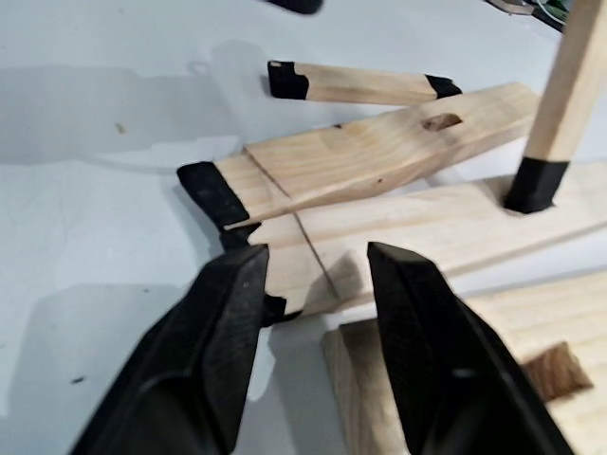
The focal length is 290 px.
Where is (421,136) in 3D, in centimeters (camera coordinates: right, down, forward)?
(6.6, -6.1, 16.8)

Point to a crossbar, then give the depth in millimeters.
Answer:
(555, 86), 112 millimeters

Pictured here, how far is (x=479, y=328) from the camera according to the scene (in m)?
0.061

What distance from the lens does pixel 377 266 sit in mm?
91

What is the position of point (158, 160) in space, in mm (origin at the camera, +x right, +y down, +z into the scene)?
(-75, -41, 145)

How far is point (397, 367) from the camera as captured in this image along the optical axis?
0.071 metres

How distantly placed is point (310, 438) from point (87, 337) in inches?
3.22

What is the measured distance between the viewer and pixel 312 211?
12.7cm

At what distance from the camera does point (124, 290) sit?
108 mm

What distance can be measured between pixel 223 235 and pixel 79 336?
2.30 inches

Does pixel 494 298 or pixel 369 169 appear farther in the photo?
pixel 369 169

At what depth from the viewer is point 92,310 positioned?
103 mm

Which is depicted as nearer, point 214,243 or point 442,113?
point 214,243

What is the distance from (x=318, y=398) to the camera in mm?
100

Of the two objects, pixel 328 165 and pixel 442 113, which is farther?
pixel 442 113

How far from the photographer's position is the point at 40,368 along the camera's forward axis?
0.090m

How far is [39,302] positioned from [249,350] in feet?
0.269

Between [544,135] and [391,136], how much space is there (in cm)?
6.9
